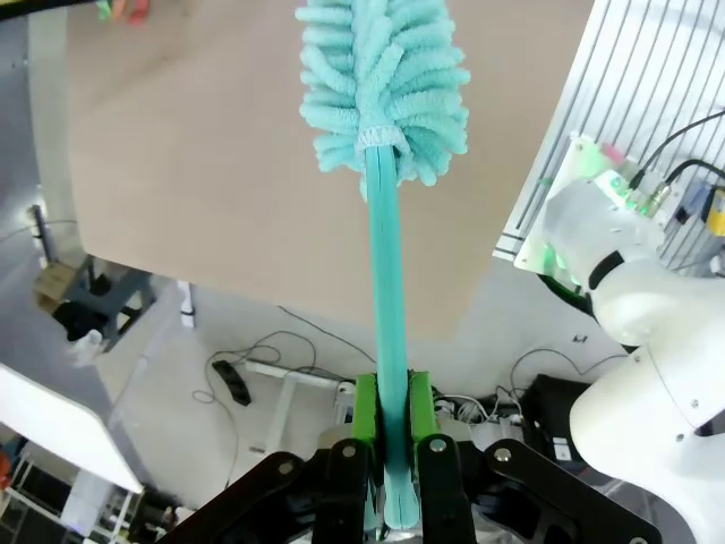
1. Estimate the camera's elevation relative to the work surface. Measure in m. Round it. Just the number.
0.43
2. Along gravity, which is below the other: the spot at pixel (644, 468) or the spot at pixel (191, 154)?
spot at pixel (191, 154)
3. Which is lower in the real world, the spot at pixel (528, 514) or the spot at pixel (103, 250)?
spot at pixel (103, 250)
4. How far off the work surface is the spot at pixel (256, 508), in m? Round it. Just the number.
0.39
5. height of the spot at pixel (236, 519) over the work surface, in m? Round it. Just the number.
0.40
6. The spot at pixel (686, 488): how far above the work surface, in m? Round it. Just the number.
0.31
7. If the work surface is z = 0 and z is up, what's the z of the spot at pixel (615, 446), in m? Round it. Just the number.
0.25
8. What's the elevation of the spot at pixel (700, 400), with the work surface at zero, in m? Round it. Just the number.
0.25
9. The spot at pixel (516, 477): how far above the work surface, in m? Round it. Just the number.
0.38
